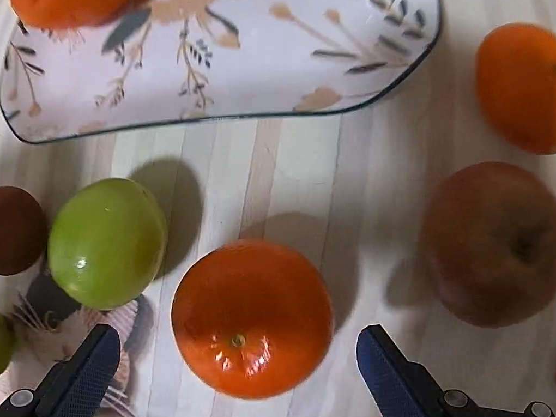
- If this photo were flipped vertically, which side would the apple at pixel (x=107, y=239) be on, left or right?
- Left.
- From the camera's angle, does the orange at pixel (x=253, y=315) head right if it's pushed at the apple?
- No.
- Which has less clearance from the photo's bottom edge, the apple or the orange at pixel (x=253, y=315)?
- The orange.
